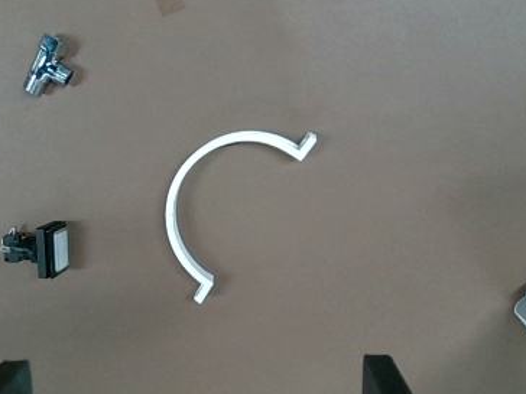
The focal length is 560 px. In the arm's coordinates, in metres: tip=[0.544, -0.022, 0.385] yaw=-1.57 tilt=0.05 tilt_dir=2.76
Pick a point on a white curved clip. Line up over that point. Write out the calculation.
White curved clip: at (299, 150)
Spot straight below the gripper: (232, 169)
Gap right in the image ≈ 0.064 m
Gap up in the image ≈ 0.020 m
Image right, in the arm's axes = (cos(yaw), sin(yaw)) = (cos(-1.57), sin(-1.57)) = (0.001, -1.000)
Image up, in the arm's axes = (-sin(yaw), cos(yaw)) = (1.000, 0.001)
Move = gap right · image right + gap up · image up = 0.064 · (0.001, -1.000) + 0.020 · (1.000, 0.001) = (0.020, -0.064) m
New position = tip + move = (0.544, -0.022) + (0.020, -0.064) = (0.564, -0.086) m
Distance to move = √(0.020² + (-0.064)²) = 0.067 m
Already lined up (within 0.02 m)? 0.067 ≥ 0.02, so no
